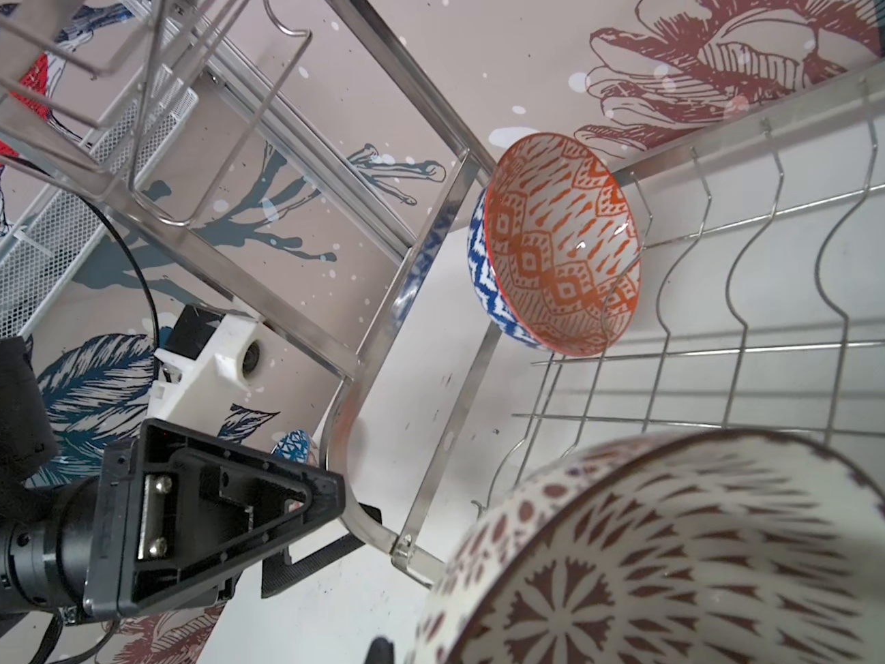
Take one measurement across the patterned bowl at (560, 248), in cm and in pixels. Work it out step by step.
Physical size: about 12.2 cm
Edge pixels: (530, 135), (594, 355)
Apparent size = sqrt((594 - 530)^2 + (355 - 135)^2) = 229 px
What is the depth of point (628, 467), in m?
0.07
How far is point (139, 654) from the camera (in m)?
0.58
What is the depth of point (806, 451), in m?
0.09
